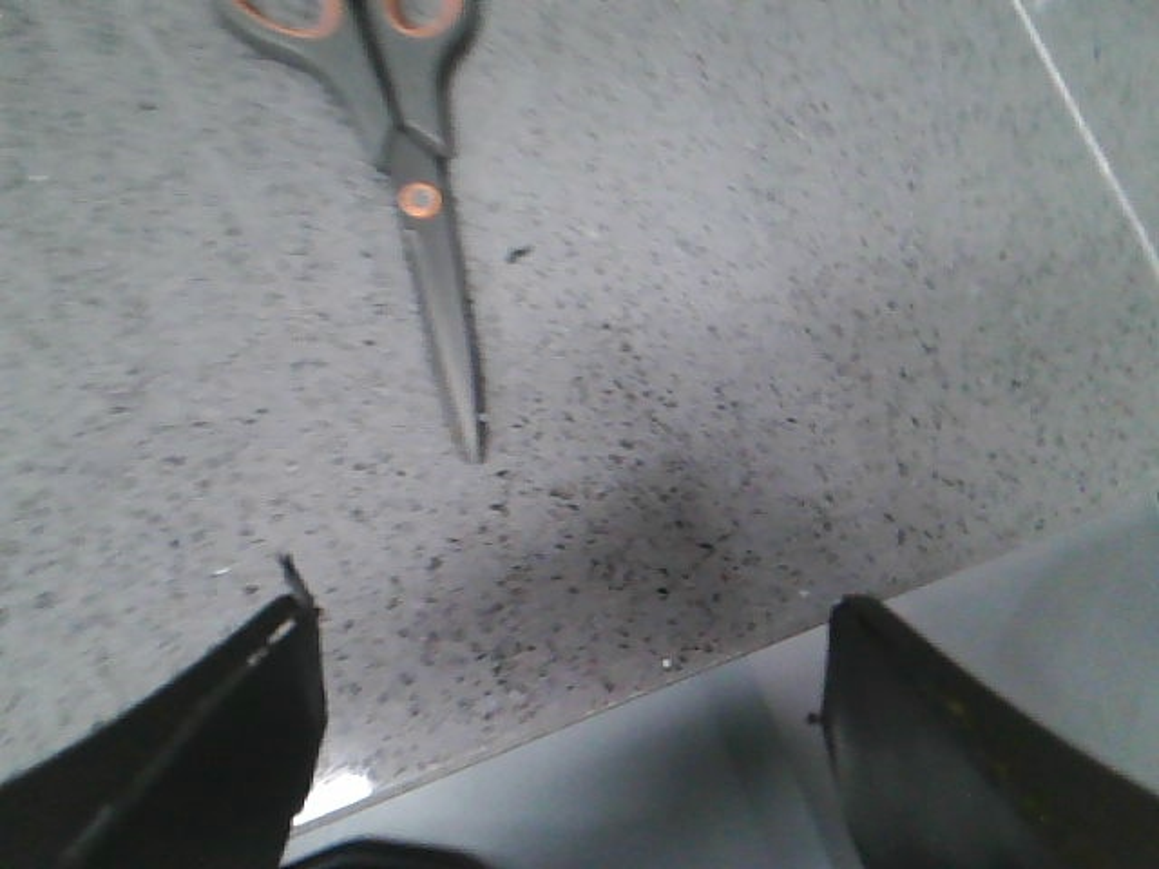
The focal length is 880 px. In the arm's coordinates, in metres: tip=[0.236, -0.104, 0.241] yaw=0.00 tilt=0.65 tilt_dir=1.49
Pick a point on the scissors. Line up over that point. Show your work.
Scissors: at (384, 62)
Spot straight below the gripper: (560, 667)
Offset right in the image ≈ -0.051 m
Offset up in the image ≈ 0.183 m
Image right, in the arm's axes = (cos(yaw), sin(yaw)) = (cos(0.00), sin(0.00)) = (1.000, 0.000)
Image up, in the arm's axes = (-sin(yaw), cos(yaw)) = (0.000, 1.000)
Move = offset right × image right + offset up × image up = -0.051 × (1.000, 0.000) + 0.183 × (0.000, 1.000) = (-0.051, 0.183) m
Goal = tip + move = (0.236, -0.104) + (-0.051, 0.183) = (0.185, 0.079) m
Length of the move = √((-0.051)² + 0.183²) = 0.190 m
Lined up already (within 0.02 m)? 0.190 ≥ 0.02, so no
